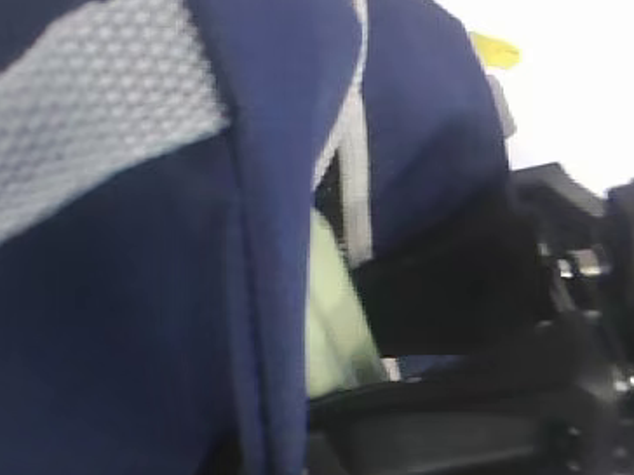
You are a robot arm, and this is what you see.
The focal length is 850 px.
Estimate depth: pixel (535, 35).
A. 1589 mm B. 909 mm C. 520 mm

C. 520 mm

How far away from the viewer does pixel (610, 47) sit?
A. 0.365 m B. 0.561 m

B. 0.561 m

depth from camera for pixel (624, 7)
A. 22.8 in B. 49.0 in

A. 22.8 in

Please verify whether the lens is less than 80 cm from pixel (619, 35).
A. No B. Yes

B. Yes

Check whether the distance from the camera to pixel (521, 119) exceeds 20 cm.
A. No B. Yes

B. Yes

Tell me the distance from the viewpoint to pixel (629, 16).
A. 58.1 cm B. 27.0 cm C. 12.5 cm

A. 58.1 cm

